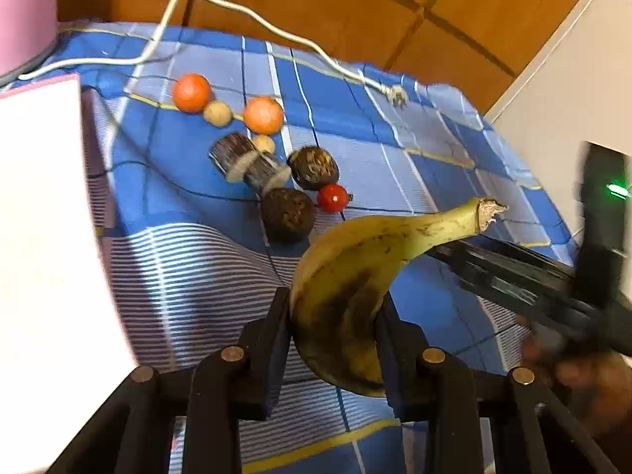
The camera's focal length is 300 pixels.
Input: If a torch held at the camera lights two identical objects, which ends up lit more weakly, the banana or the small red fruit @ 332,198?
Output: the small red fruit
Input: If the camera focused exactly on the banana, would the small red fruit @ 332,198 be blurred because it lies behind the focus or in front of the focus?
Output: behind the focus
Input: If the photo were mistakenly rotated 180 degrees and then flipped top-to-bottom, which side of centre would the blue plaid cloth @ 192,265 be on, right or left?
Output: right
